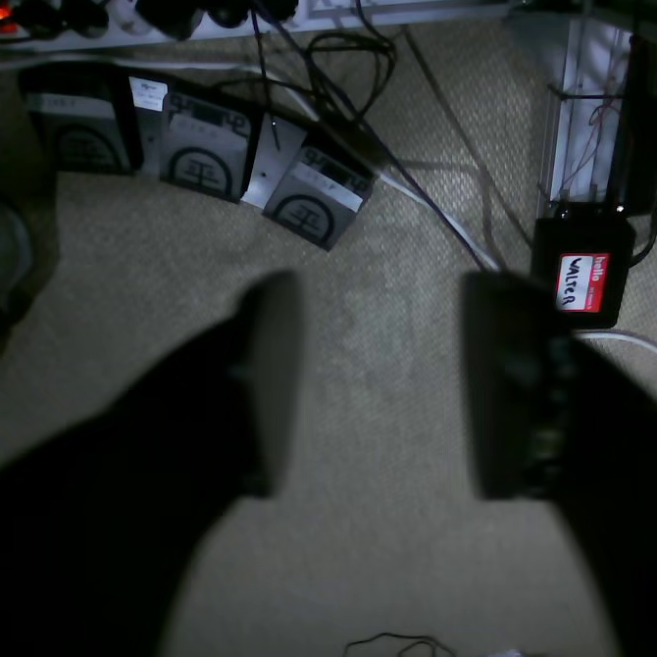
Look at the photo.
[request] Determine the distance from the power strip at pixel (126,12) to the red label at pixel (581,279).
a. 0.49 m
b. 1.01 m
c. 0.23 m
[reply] a
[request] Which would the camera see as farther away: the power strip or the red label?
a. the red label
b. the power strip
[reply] a
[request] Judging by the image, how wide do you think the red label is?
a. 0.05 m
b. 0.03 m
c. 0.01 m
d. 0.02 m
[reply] a
